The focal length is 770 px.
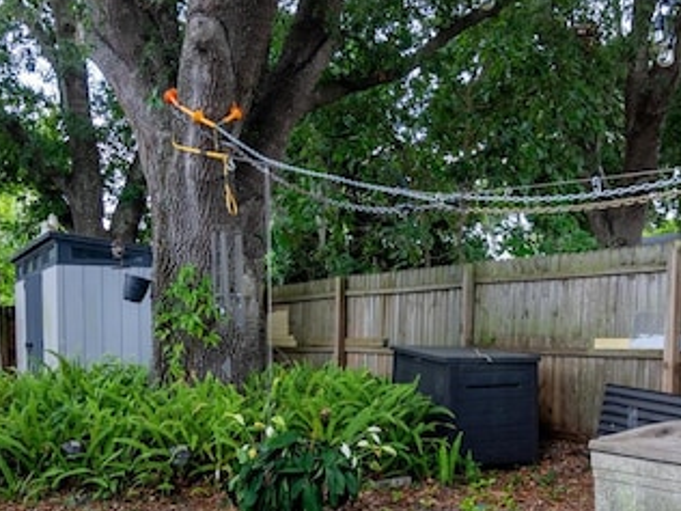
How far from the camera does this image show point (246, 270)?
21.4 ft

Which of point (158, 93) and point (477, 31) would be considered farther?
point (477, 31)

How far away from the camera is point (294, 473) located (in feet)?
12.1

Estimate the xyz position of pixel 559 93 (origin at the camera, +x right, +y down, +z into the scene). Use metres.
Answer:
(2.49, -1.83, 8.76)

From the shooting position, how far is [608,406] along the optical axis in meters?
5.37

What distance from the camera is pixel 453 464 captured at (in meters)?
5.23

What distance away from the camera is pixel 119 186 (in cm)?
1281

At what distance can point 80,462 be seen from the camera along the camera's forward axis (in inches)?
203

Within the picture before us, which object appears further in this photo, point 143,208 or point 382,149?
point 143,208

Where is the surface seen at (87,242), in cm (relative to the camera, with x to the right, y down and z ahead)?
(-278, -12, 889)

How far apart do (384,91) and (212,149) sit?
4277mm

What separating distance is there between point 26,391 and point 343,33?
443cm

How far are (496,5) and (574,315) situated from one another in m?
3.59

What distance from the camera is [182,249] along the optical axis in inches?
248

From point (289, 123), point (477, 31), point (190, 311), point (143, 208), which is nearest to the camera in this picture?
point (190, 311)

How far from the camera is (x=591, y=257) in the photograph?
597 cm

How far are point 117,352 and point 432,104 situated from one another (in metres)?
4.87

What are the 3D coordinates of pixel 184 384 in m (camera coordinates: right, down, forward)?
(-1.17, 0.98, 5.88)

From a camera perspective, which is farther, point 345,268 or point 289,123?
point 345,268

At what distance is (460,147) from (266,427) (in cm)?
652

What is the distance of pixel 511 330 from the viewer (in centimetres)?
663

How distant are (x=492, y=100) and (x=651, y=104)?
2.40m

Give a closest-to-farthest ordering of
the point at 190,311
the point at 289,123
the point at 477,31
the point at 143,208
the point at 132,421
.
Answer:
1. the point at 132,421
2. the point at 190,311
3. the point at 289,123
4. the point at 477,31
5. the point at 143,208
